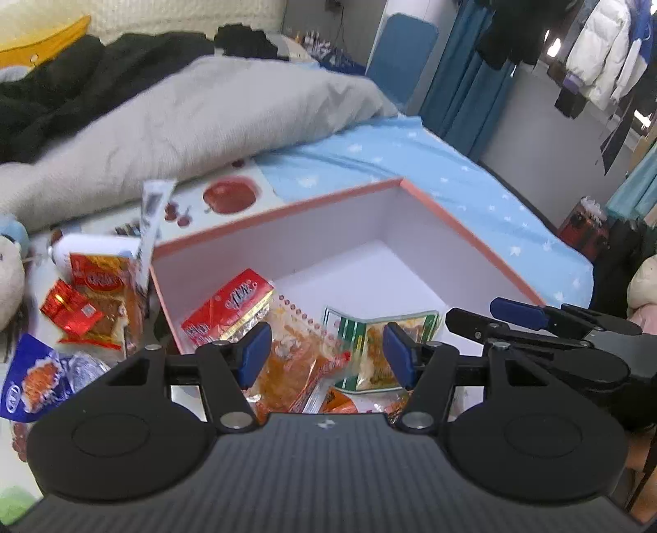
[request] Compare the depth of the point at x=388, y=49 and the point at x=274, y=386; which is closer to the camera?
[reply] point at x=274, y=386
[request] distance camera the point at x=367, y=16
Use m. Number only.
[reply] 1.46
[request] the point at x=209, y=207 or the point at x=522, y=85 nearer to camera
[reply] point at x=209, y=207
